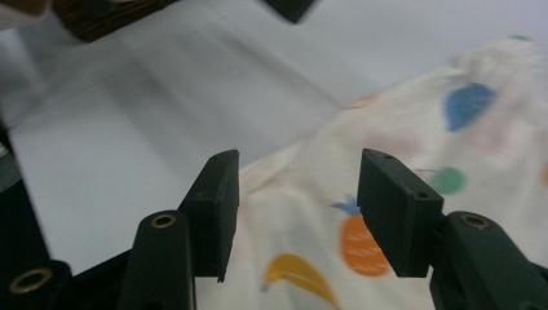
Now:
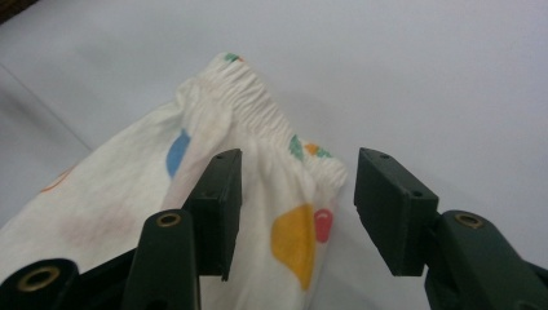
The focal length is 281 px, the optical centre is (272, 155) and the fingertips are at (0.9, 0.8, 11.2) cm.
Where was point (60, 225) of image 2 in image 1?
[366, 135]
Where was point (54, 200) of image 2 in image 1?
[363, 116]
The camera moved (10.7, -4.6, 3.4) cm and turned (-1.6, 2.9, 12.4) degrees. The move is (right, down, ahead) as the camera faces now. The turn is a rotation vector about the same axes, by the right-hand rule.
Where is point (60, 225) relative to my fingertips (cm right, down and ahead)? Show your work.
Match in image 1: (366, 135)
Lens distortion: small
With the camera's turn undone = (366, 135) rotated by (1.6, -2.9, -12.4) degrees = (344, 110)
Disparity in x = 344 - 60 = 284 px
Pixels from centre = 344 - 272 = 72 px
Depth = (focal length × move right - pixels from centre × move ahead) / disparity = (281 × 10.7 - 72 × 3.4) / 284 = (3006.7 - 244.8) / 284 = 2761.9 / 284 = 9.7 cm
Right of the camera = (x - centre x) × depth / focal length = (60 - 272) × 9.7 / 281 = -7.3 cm
Down from the camera = (y - centre y) × depth / focal length = (225 - 155) × 9.7 / 281 = 2.4 cm
Offset = (right, down, depth) - fingertips = (-7.3, 2.4, 9.7) - (0.9, 0.8, 11.2) = (-8.2, 1.6, -1.5) cm
Would closing now pinch that exact spot? no
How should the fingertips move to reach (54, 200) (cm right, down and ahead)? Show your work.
Match in image 1: (363, 116)
Lens distortion: small
With the camera's turn undone = (363, 116) rotated by (1.6, -2.9, -12.4) degrees = (337, 92)
Disparity in x = 337 - 54 = 283 px
Pixels from centre = 337 - 272 = 65 px
Depth = (focal length × move right - pixels from centre × move ahead) / disparity = (281 × 10.7 - 65 × 3.4) / 283 = (3006.7 - 221) / 283 = 2785.7 / 283 = 9.8 cm
Right of the camera = (x - centre x) × depth / focal length = (54 - 272) × 9.8 / 281 = -7.6 cm
Down from the camera = (y - centre y) × depth / focal length = (200 - 155) × 9.8 / 281 = 1.6 cm
Offset = (right, down, depth) - fingertips = (-7.6, 1.6, 9.8) - (0.9, 0.8, 11.2) = (-8.5, 0.8, -1.4) cm
Would closing now pinch that exact spot? no
